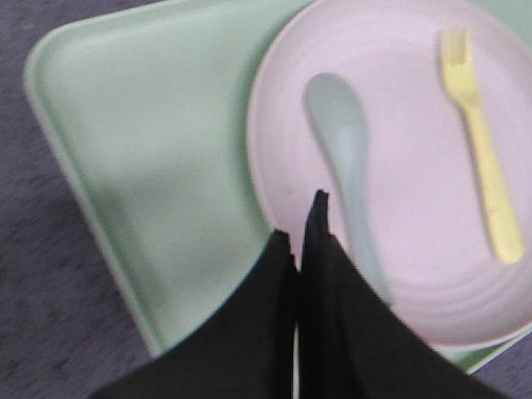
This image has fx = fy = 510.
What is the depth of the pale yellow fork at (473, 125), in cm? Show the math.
Physical span ≈ 16.0 cm
Opposite edges: (448, 28), (510, 262)
Span in the image = √((510 - 448)² + (262 - 28)²) = 242 px
Distance from the camera = focal length · physical span / span in the image = 510 · 16.0 / 242 = 33.7 cm
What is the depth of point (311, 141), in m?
0.303
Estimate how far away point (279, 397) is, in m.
0.067
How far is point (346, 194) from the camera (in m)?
0.299
